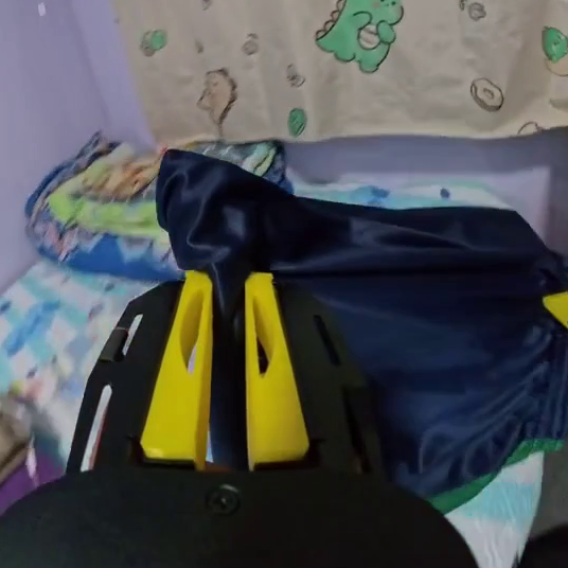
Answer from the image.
Between the spot at pixel (x=443, y=59) and the spot at pixel (x=249, y=41), the one that comes first in depth is the spot at pixel (x=443, y=59).
The spot at pixel (x=207, y=50) appears at a camera distance of 89.6 centimetres.
The z-distance from the camera to the spot at pixel (x=448, y=156) is 93.0 centimetres.
The depth at the spot at pixel (x=271, y=102) is 94.3 centimetres.
From the spot at pixel (x=249, y=41) to the spot at pixel (x=448, y=156) it is 79.4 centimetres.
The camera sees the spot at pixel (x=182, y=24) at a depth of 84.2 centimetres.
The range from the camera to the spot at pixel (x=274, y=160) is 114.1 centimetres.
The spot at pixel (x=271, y=102) lies at a distance from the spot at pixel (x=443, y=59) of about 58.5 centimetres.
